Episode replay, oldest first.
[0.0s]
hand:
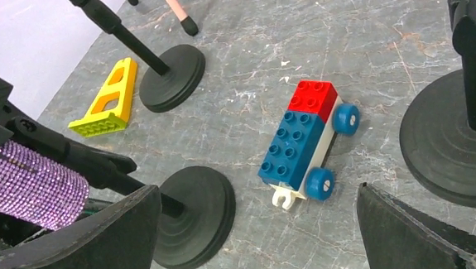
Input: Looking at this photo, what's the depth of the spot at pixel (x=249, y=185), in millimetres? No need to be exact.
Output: About 353 mm.
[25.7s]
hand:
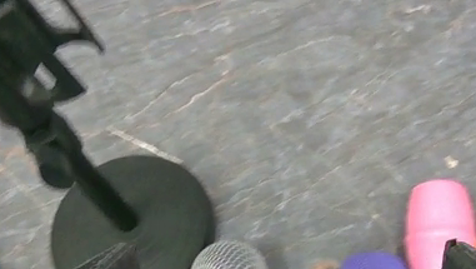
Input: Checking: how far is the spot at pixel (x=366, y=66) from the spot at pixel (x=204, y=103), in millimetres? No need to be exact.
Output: About 133 mm.
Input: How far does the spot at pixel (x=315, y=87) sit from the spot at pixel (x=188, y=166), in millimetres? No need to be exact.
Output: About 118 mm.
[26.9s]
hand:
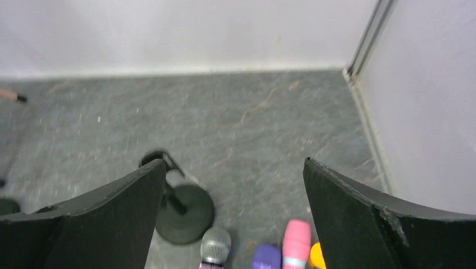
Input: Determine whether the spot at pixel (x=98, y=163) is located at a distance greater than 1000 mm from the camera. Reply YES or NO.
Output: NO.
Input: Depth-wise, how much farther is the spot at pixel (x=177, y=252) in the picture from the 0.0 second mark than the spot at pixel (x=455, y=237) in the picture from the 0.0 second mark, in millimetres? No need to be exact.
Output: About 257 mm.
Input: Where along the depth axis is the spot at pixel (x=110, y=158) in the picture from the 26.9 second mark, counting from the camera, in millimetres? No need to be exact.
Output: About 542 mm.
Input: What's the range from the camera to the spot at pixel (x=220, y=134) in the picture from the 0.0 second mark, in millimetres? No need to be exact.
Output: About 412 mm.
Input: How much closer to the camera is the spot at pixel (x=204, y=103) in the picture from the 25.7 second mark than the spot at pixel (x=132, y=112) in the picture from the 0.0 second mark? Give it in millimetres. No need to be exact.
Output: 102 mm.
